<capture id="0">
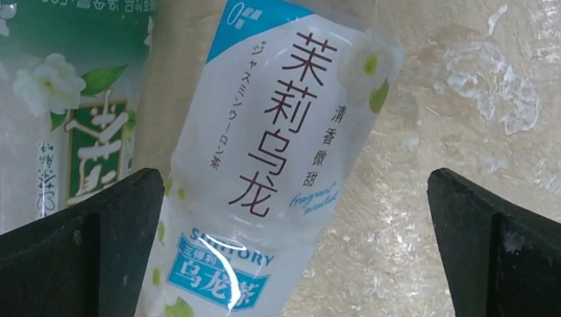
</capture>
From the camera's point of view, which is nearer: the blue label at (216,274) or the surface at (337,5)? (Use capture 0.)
the surface at (337,5)
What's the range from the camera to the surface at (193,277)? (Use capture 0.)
around 0.157 m
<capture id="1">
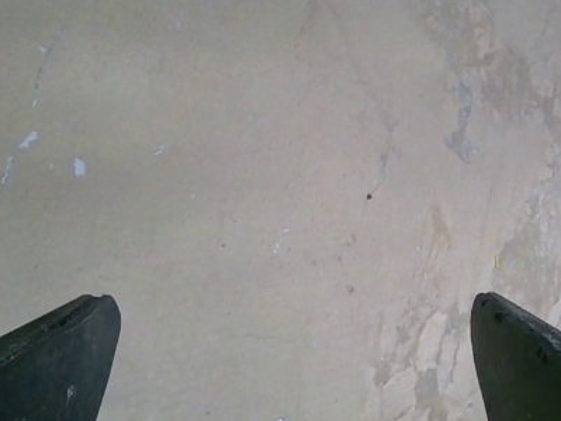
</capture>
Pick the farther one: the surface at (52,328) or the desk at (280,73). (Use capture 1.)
the desk at (280,73)
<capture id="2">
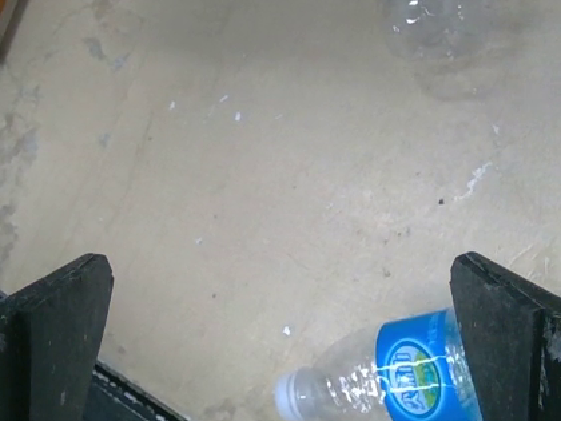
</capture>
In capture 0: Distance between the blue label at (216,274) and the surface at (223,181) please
around 0.034 m
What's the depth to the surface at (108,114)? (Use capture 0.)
around 0.159 m
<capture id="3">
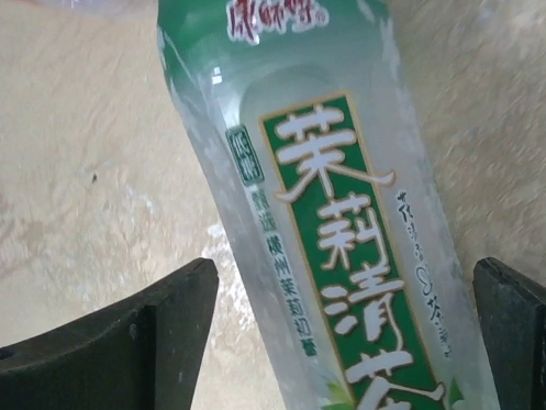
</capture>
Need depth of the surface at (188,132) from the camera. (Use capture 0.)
around 0.147 m
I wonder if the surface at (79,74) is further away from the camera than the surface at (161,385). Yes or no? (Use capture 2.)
yes
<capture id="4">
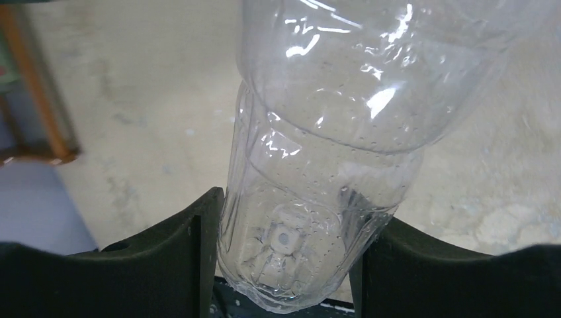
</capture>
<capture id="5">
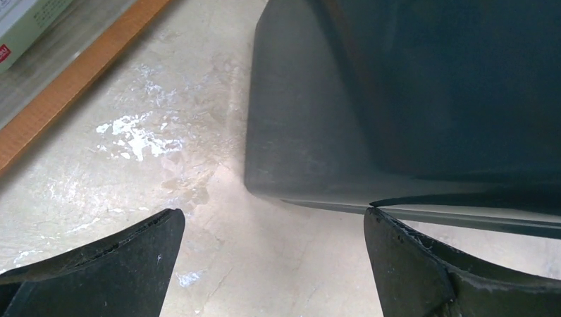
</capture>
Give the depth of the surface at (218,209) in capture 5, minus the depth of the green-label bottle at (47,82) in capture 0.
0.186 m
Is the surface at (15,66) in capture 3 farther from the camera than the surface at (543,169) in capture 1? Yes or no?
no
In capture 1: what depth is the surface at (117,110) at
around 0.263 m
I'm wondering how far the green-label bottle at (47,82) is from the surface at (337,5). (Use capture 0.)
around 0.092 m
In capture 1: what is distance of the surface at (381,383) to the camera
around 0.365 m
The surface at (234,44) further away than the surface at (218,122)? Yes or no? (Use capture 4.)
no
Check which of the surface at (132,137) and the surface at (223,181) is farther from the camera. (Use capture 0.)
the surface at (132,137)
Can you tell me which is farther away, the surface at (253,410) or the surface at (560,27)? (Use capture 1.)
the surface at (560,27)
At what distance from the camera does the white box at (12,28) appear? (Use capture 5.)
around 0.230 m
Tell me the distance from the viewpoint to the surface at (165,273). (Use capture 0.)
around 0.161 m
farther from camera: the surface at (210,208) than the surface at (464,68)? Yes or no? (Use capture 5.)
yes
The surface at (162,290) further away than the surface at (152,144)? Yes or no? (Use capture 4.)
no
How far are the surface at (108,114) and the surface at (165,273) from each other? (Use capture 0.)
around 0.059 m
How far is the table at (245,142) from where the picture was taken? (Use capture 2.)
around 0.437 m
